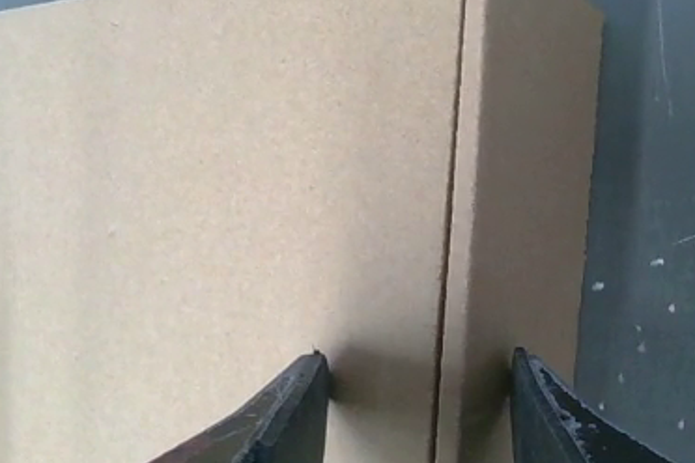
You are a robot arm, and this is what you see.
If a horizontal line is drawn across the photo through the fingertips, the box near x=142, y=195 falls above it.
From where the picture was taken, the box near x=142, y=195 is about 17.8 cm away.
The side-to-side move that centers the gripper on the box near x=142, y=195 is 6.9 cm to the left.
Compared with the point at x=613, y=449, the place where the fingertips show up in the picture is higher.
